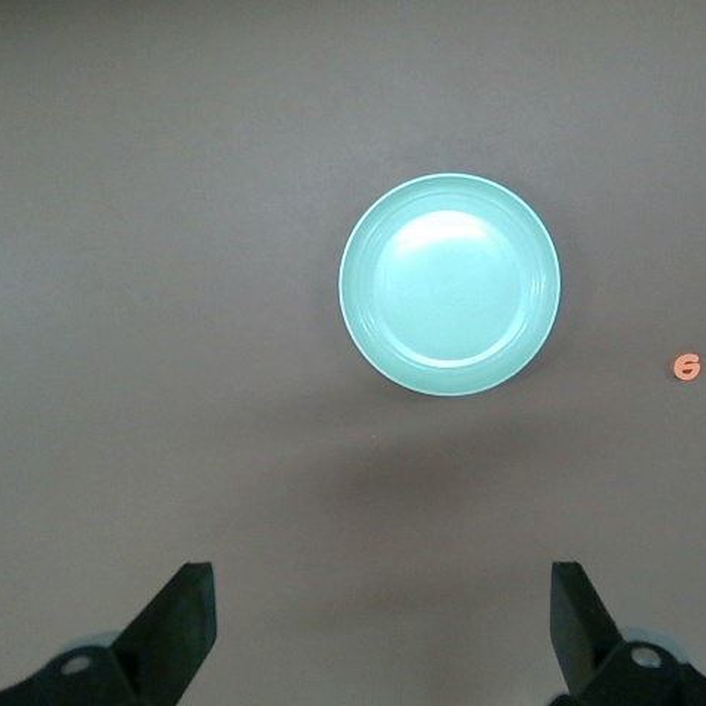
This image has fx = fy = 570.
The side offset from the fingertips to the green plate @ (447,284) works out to 3cm to the right.
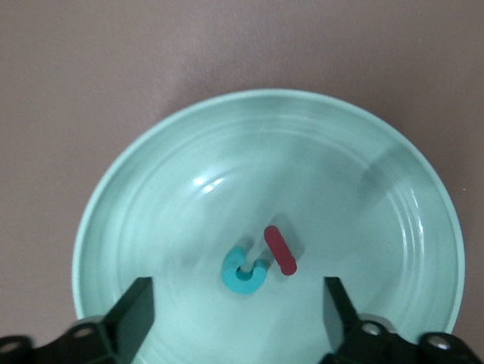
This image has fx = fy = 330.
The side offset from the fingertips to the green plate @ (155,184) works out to 4cm to the left.
